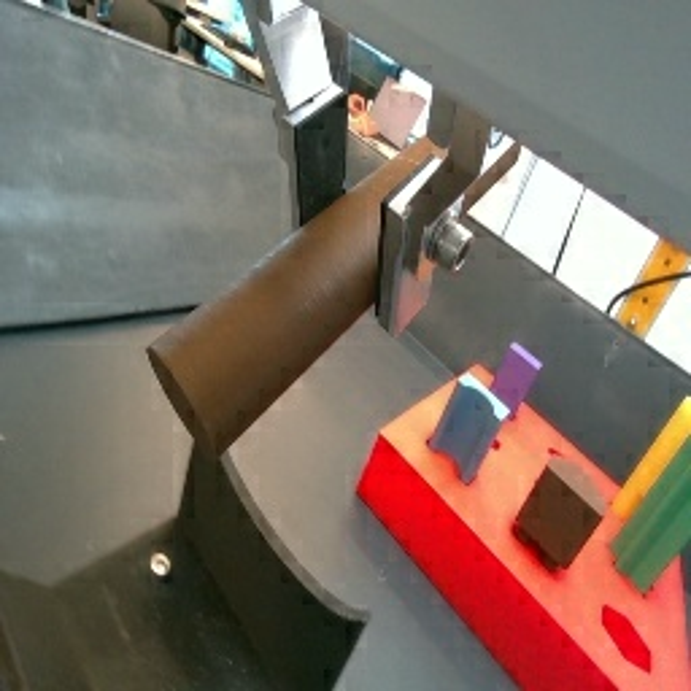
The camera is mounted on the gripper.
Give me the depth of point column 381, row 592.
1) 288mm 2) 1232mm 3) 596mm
1
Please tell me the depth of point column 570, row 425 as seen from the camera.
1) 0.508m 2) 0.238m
1
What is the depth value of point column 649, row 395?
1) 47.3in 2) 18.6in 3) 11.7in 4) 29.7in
2
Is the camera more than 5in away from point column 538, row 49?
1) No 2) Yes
1
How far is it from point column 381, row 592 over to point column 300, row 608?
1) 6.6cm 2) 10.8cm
2
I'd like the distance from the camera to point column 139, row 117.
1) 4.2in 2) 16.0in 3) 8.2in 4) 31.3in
2
